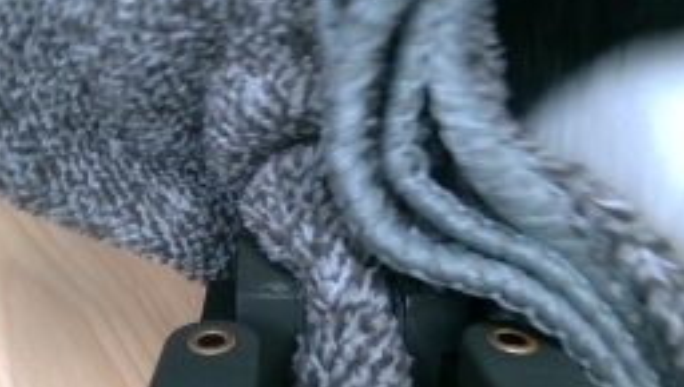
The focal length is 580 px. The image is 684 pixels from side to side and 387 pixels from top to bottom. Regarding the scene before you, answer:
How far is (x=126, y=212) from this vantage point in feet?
0.315

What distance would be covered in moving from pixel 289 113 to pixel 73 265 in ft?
0.284

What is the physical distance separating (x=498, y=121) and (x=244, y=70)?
36mm

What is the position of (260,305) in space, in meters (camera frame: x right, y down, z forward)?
(-0.011, 0.015, 0.076)

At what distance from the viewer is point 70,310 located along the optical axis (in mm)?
135

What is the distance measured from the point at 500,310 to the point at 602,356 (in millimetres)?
13

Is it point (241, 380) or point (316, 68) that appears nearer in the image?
point (241, 380)

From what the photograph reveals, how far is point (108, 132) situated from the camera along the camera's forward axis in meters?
0.093

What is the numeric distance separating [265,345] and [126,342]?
72mm

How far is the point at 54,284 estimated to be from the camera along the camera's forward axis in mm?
137

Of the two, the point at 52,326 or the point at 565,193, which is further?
the point at 52,326

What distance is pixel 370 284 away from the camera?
0.256 feet

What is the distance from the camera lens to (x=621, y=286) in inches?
3.02

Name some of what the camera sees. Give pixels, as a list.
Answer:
- grey knitted cloth [113, 68]

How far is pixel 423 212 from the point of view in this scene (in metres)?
0.078

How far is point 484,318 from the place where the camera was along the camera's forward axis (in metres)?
0.080

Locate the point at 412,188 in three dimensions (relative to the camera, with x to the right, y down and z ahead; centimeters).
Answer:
(0.9, -0.1, 7.8)

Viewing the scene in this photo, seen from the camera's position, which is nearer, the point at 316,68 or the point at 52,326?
the point at 316,68
